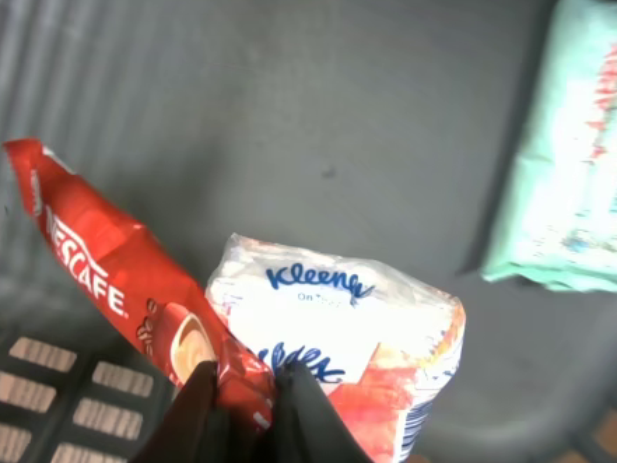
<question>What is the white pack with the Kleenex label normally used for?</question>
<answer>Wiping noses or hands</answer>
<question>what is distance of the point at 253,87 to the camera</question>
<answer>The depth is 7.6 inches.</answer>
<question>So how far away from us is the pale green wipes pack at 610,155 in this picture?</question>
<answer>The pale green wipes pack at 610,155 sits about 7.6 inches away.</answer>
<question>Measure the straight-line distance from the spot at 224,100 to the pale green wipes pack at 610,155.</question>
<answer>About 6.2 inches.</answer>
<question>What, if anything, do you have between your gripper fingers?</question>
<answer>The end of a red Nescafé sachet is between my gripper fingers.</answer>
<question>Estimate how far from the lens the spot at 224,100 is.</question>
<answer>That's 7.5 inches.</answer>
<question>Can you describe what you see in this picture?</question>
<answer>A red Nescafé sachet is at the black gripper fingers, next to a white and orange-red Kleenex pack, with a pale green packet to the right, all on a dark grey surface.</answer>
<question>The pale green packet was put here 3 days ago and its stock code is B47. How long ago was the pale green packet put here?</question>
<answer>3 days ago</answer>
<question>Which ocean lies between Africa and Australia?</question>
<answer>The Indian Ocean lies between Africa and Australia.</answer>
